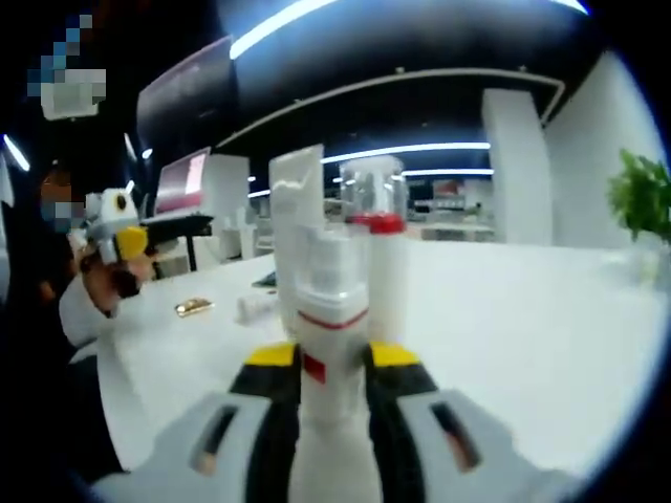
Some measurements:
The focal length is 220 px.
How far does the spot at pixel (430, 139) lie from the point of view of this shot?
It's 12.9 ft away.
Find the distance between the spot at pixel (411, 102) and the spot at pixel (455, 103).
About 2.4 ft, straight-line.
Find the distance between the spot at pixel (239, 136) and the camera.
Depth: 12.7 ft.
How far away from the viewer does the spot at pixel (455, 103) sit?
Close to 8.1 ft.
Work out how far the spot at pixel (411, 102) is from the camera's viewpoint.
Maybe 9.0 ft.
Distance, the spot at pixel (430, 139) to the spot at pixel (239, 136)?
My estimate is 13.1 ft.
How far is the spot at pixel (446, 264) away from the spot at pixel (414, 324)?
It comes to 1.1 ft.
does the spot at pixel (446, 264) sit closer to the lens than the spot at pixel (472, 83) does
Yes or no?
Yes
